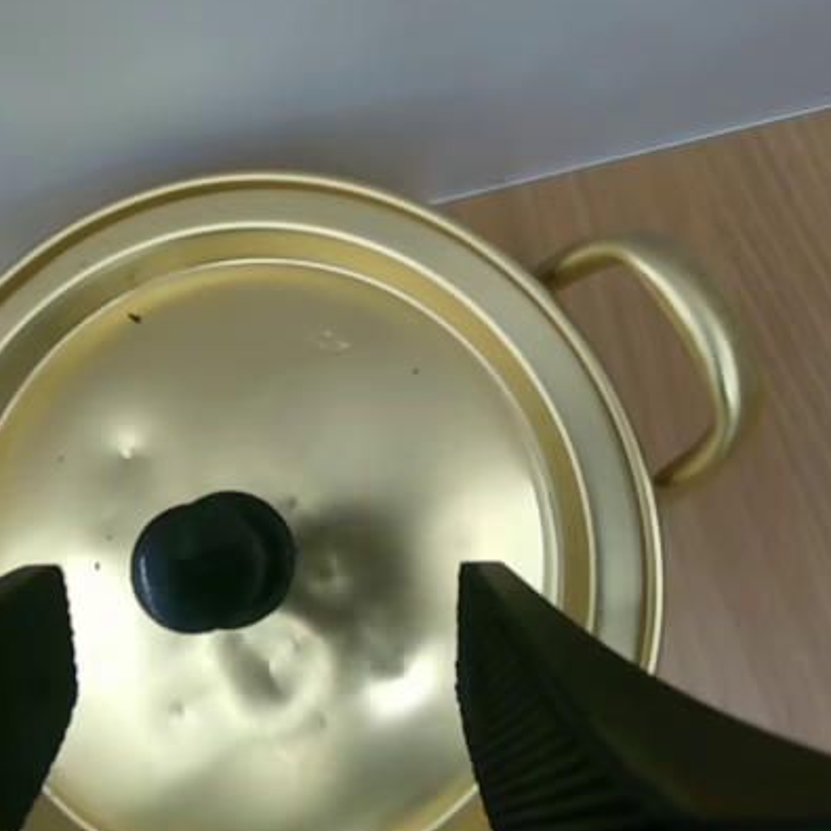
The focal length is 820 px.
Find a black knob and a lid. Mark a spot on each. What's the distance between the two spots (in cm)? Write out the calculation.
Black knob: pixel (217, 562), depth ≈ 14.7 cm
Lid: pixel (295, 518), depth ≈ 17.1 cm
Offset in the image plane ≈ 1.3 cm
Depth offset = 17.1 − 14.7 = 2.4 cm
Distance = √(offset in the image plane² + depth offset²) = √(1.3² + 2.4²) = 2.7 cm
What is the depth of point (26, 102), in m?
0.157
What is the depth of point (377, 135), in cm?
20.3
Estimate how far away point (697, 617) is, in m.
0.224
